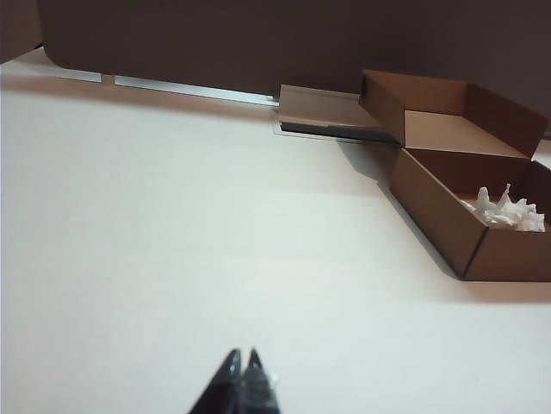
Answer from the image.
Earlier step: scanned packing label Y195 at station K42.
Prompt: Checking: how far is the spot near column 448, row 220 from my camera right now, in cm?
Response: 40.3

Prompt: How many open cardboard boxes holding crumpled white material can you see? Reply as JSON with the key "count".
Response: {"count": 1}

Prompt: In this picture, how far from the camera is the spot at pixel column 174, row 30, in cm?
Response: 67.2

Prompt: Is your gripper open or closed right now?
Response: My gripper looks closed, with its two dark fingertips almost touching.

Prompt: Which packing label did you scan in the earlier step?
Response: The packing label I scanned was Y195.

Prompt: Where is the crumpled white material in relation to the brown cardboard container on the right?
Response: The crumpled white material is inside the brown cardboard container.

